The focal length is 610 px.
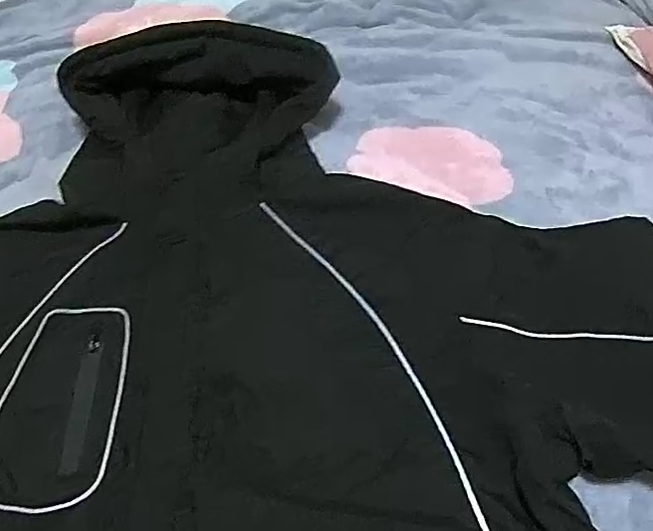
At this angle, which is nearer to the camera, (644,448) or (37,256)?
(644,448)

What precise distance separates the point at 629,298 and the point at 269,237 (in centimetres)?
28.2

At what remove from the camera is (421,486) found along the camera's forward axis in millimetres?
334

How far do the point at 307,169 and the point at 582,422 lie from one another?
305 mm

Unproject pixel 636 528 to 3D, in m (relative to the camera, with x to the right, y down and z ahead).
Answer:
(0.195, 0.154, 0.322)

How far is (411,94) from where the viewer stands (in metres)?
0.671

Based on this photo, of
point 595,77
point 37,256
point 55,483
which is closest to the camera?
point 55,483

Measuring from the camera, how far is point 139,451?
35.2cm

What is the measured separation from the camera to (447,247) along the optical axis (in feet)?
1.563

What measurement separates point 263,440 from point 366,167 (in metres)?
0.303

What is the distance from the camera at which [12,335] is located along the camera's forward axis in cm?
41.7

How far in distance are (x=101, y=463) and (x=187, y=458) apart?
0.183 feet

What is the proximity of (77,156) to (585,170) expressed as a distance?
1.618 ft

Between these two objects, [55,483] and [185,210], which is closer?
[55,483]

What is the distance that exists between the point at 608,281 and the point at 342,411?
0.240m

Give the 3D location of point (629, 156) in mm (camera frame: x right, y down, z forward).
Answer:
(324, -136, 613)

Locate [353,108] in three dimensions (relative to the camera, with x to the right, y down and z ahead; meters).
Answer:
(0.028, -0.172, 0.651)

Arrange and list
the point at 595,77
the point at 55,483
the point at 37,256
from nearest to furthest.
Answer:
the point at 55,483, the point at 37,256, the point at 595,77

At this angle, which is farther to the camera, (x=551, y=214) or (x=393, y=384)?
(x=551, y=214)

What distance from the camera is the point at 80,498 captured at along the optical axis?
1.077 ft

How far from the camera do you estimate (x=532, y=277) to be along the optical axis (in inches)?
17.90

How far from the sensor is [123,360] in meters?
0.401

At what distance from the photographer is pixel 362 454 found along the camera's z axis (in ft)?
1.148
